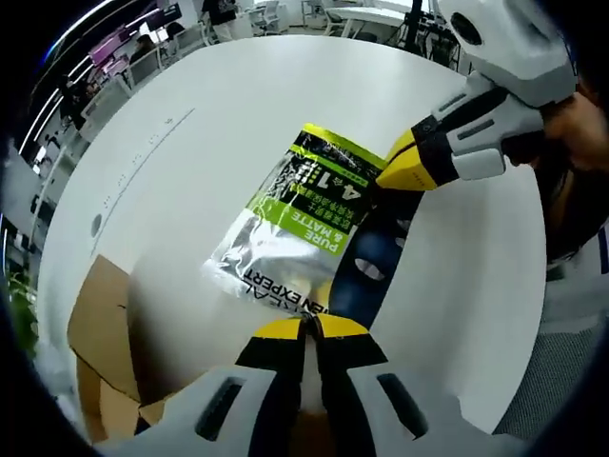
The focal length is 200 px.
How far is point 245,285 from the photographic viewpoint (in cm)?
11.9

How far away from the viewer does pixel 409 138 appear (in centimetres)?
12.5

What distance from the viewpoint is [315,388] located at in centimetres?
10.6

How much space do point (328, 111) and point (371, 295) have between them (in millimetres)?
197

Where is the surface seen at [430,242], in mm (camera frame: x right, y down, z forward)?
(95, 12, 140)

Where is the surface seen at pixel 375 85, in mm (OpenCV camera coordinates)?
(93, -209, 232)

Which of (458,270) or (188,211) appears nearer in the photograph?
(458,270)

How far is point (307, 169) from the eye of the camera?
15.1 centimetres

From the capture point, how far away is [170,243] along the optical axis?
0.154m

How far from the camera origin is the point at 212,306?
0.132 metres

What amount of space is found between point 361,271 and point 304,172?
84 millimetres

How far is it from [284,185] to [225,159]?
3.48 inches

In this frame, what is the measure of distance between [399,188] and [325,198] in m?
0.055

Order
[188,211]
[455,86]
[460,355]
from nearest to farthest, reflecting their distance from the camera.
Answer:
[460,355]
[188,211]
[455,86]

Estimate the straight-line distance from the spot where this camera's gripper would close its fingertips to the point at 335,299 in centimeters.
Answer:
1.9

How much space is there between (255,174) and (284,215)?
64 mm

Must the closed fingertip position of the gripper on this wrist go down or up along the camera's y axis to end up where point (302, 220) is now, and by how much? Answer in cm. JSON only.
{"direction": "up", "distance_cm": 5.5}

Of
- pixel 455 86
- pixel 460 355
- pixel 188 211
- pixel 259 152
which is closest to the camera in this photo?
pixel 460 355

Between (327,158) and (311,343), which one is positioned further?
(327,158)

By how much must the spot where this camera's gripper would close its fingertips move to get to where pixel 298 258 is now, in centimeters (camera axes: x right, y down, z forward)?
(-0.6, -3.0, 0.5)

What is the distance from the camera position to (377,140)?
0.184 m

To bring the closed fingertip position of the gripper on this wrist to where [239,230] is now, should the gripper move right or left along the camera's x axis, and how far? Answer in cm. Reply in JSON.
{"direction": "left", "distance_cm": 4.7}

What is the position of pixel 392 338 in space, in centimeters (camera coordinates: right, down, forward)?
(5.6, 7.7, 11.6)

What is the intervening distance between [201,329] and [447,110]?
243 mm

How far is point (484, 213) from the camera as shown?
5.72 inches

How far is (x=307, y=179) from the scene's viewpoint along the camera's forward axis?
5.88 inches

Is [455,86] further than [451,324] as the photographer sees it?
Yes
